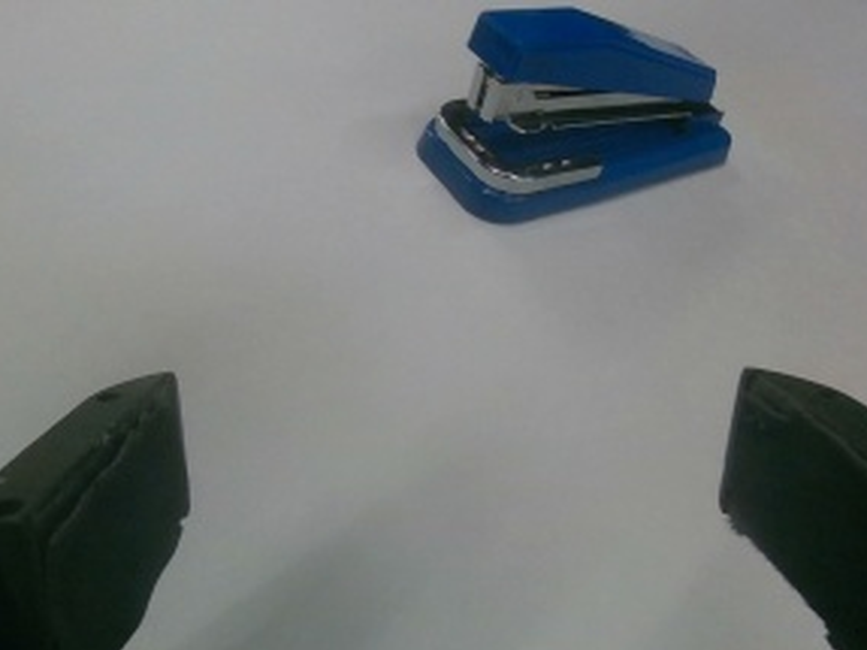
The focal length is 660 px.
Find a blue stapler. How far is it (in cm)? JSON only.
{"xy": [584, 122], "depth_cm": 23.9}
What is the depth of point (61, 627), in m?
0.065
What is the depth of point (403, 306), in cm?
20.0
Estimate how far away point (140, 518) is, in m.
0.080
